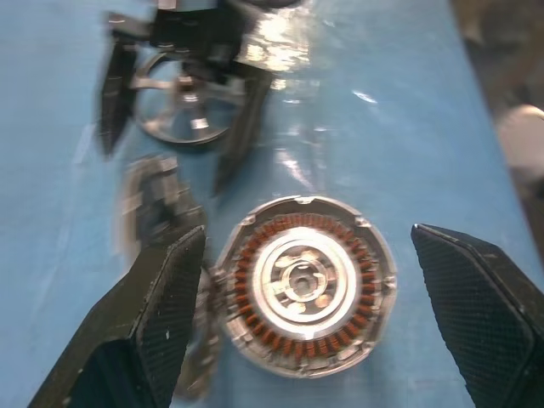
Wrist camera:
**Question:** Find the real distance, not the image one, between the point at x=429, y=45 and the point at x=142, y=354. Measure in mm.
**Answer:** approx 326 millimetres

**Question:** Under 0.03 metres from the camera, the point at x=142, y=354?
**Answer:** No.

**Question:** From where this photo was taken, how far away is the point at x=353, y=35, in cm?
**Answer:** 30.2 centimetres from the camera.

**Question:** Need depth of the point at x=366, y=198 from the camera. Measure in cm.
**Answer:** I'd estimate 24.5 centimetres.

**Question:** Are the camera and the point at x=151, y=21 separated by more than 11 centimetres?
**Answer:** Yes.

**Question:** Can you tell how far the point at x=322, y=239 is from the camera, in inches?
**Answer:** 7.4 inches.

